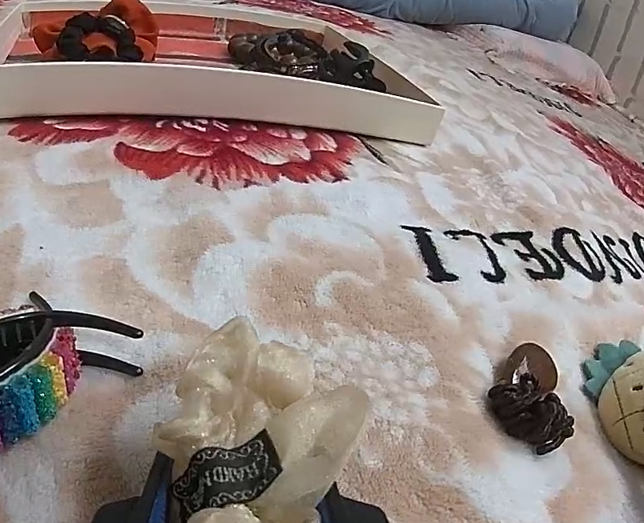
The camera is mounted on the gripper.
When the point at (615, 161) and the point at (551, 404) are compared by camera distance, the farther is the point at (615, 161).
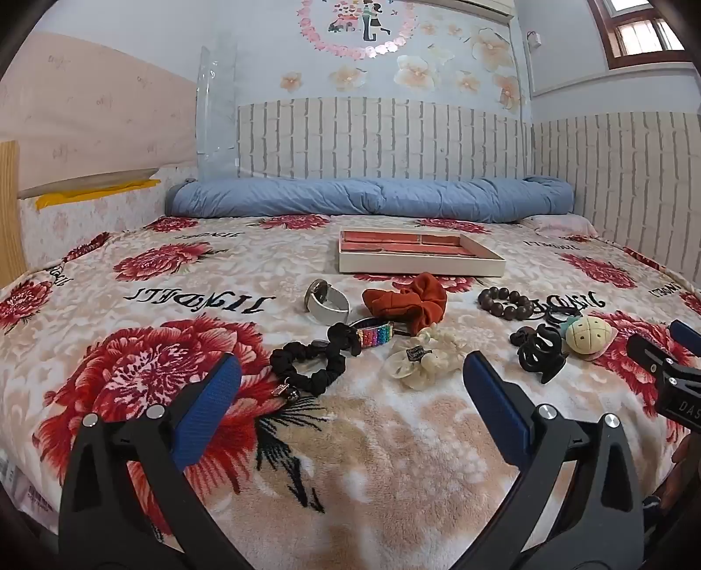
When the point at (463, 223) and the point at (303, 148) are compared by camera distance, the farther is the point at (303, 148).
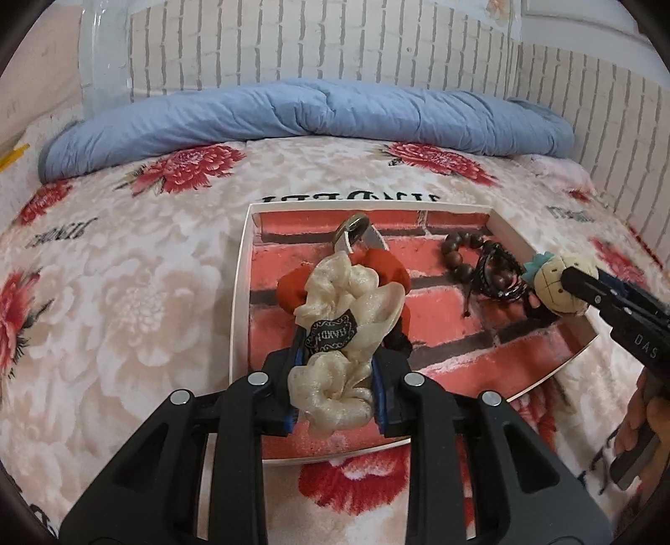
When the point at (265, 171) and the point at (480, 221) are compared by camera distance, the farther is the point at (265, 171).
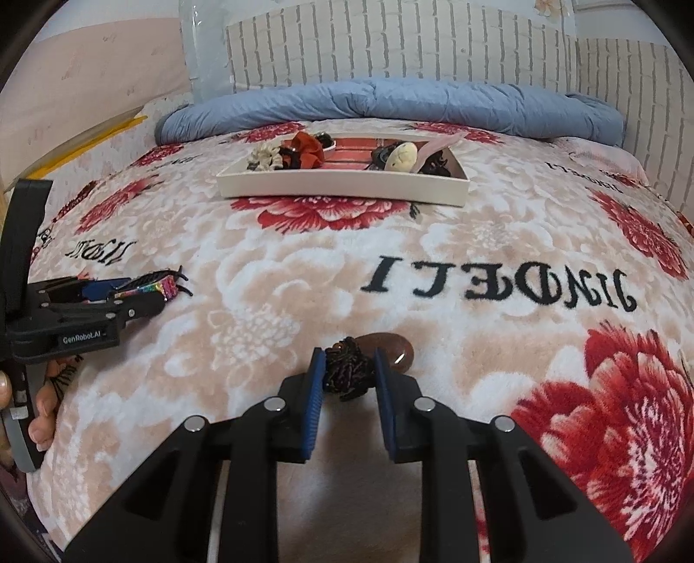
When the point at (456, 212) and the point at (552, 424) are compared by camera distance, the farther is the point at (456, 212).
